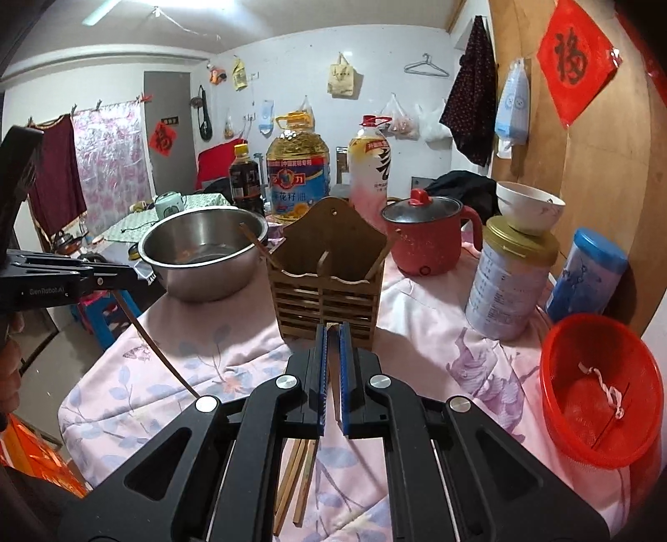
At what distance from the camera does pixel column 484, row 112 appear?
90.2 cm
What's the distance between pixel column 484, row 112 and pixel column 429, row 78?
140.9 cm
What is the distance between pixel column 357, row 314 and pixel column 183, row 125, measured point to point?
329.6 cm
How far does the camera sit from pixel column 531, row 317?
35.6 cm
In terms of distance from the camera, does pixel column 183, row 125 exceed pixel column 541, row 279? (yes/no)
Yes
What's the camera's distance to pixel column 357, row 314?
32.6 cm
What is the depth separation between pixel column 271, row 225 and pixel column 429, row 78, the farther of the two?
113.6 cm
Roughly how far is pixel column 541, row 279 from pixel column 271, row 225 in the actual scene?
63.2 cm
